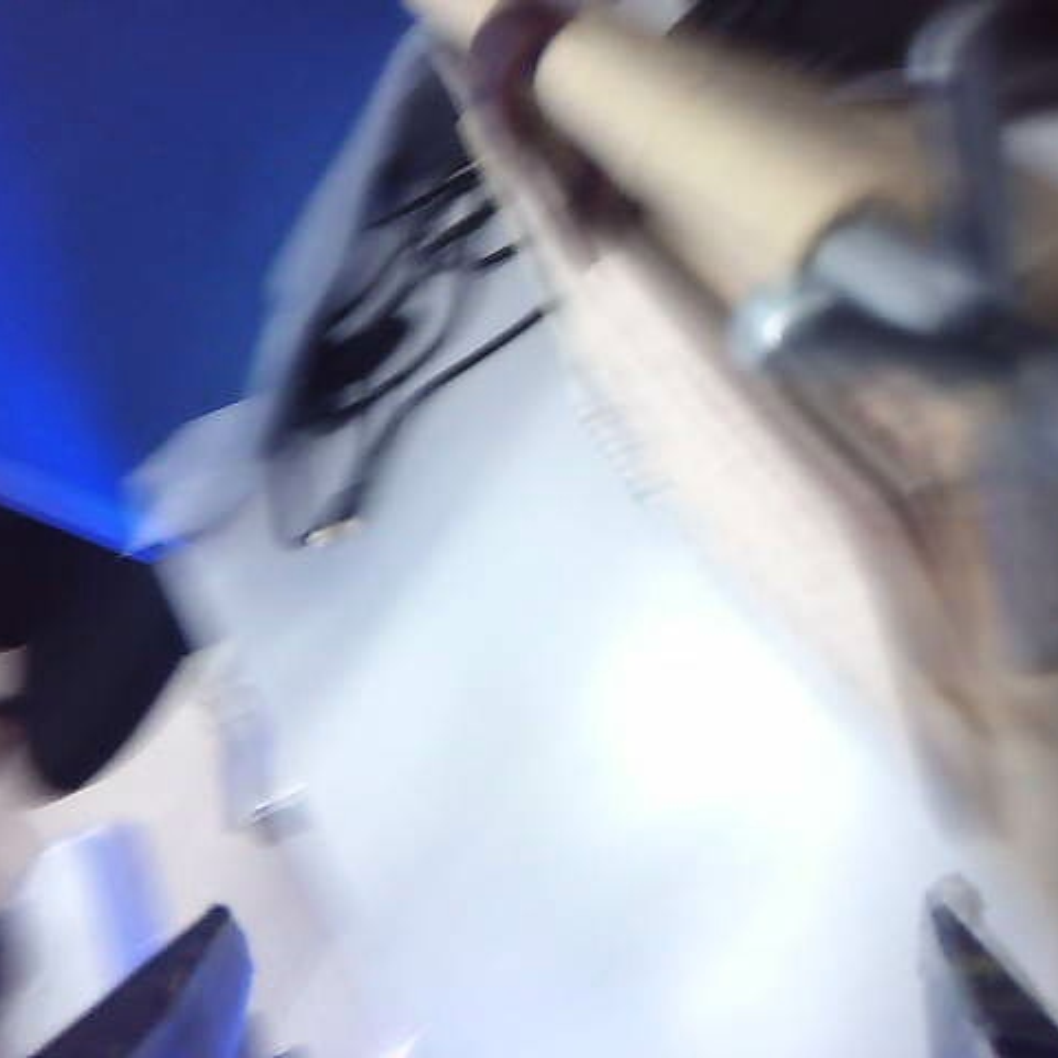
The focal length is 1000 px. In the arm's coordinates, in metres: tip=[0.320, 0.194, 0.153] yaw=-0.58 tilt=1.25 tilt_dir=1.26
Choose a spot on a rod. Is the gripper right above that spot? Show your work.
Rod: pixel (929, 265)
Where the gripper would land: right of the image
Error right in the image ≈ 0.049 m, ignoring height (the point only appears left of the landing spot because of the viewpoint)
Error up in the image ≈ 0.046 m
Image right, in the arm's axes = (cos(yaw), sin(yaw)) = (cos(-0.58), sin(-0.58)) = (0.836, -0.548)
Image up, in the arm's axes = (-sin(yaw), cos(yaw)) = (0.548, 0.836)
Move = error right × image right + error up × image up = 0.049 × (0.836, -0.548) + 0.046 × (0.548, 0.836) = (0.066, 0.012) m
Target = tip + move = (0.320, 0.194) + (0.066, 0.012) = (0.386, 0.206) m
Distance to move = √(0.066² + 0.012²) = 0.067 m
Lined up (within 0.02 m)? 0.067 ≥ 0.02, so no
